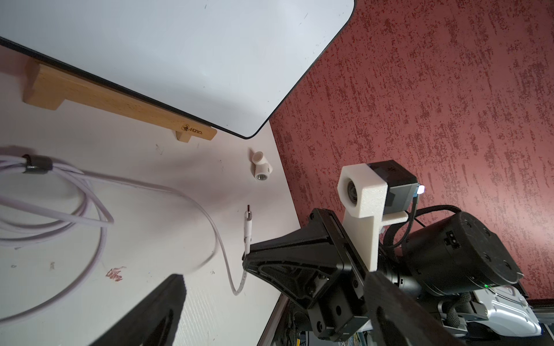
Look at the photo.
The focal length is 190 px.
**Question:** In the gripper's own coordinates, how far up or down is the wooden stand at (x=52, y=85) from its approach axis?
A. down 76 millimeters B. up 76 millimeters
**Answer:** B

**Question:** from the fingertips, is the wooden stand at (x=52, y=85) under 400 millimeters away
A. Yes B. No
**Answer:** A

